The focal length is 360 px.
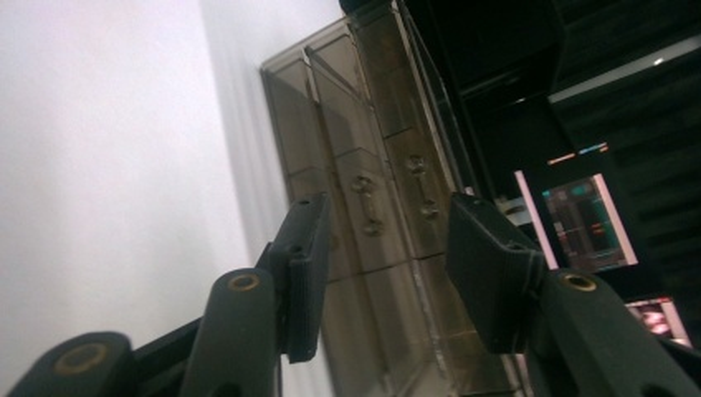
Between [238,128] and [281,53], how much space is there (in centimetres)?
6.8

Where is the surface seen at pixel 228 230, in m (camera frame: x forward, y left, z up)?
(0.175, 0.059, -0.016)

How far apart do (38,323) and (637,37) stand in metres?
2.169

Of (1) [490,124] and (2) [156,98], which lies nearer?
(2) [156,98]

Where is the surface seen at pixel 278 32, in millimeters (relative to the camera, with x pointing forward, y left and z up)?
(295, 59, 137)

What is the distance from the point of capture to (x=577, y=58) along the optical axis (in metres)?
1.687

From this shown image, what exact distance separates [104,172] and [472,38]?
1.655 metres

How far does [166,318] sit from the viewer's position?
13.2 centimetres

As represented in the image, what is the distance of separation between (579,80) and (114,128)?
1.992m

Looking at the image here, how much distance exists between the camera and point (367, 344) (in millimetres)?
200

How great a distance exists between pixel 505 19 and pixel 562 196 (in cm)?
76.9

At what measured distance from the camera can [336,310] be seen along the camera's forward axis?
209 millimetres

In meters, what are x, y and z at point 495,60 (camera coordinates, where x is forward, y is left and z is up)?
(1.469, -0.595, 0.566)

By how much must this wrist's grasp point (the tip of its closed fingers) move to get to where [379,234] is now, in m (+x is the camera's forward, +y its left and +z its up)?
(0.090, -0.008, -0.014)

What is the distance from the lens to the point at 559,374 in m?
0.060

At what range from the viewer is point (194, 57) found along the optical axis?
19.1 centimetres

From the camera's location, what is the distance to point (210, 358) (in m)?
0.048

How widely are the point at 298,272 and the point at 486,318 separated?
4.0 cm

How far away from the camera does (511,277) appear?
0.223ft

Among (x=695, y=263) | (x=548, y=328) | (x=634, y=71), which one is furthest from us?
(x=634, y=71)

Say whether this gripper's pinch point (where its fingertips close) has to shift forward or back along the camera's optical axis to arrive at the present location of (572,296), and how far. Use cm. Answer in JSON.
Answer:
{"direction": "back", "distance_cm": 5.4}

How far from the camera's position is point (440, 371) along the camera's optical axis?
18.4cm

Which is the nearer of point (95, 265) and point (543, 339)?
point (543, 339)

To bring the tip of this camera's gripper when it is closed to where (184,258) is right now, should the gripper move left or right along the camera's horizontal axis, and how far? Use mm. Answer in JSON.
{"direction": "left", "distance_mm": 77}

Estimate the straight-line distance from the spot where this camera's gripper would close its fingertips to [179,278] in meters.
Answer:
0.086

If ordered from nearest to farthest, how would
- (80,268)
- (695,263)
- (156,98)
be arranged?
(80,268)
(156,98)
(695,263)

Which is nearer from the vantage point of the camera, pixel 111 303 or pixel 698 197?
pixel 111 303
